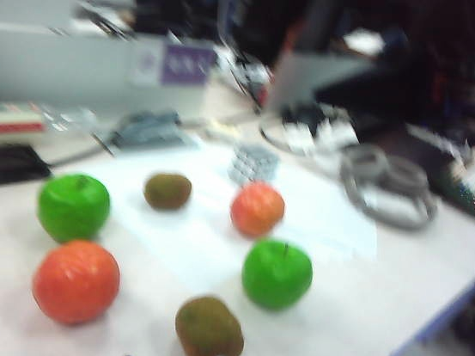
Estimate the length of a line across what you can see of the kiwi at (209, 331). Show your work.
Actual size ≈ 5.4 cm
Endpoints: (182, 345), (236, 318)
Size in pixels = √((236 − 182)² + (345 − 318)²) = 60 px
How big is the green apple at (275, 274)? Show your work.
Actual size ≈ 7.3 cm
Endpoints: (245, 259), (306, 290)
Size in pixels = √((306 − 245)² + (290 − 259)²) = 68 px
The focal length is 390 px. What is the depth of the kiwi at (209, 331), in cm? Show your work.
Distance from the camera = focal length × actual size / size in pixels = 390 × 5.4 / 60 = 35.1 cm
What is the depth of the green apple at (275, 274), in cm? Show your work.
Distance from the camera = focal length × actual size / size in pixels = 390 × 7.3 / 68 = 41.9 cm
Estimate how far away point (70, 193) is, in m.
0.431
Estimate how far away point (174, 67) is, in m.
0.748
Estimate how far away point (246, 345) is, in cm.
40.1
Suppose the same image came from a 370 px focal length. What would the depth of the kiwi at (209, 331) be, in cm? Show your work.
Distance from the camera = focal length × actual size / size in pixels = 370 × 5.4 / 60 = 33.3 cm
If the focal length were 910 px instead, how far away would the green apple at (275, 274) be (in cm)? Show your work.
Distance from the camera = focal length × actual size / size in pixels = 910 × 7.3 / 68 = 97.7 cm
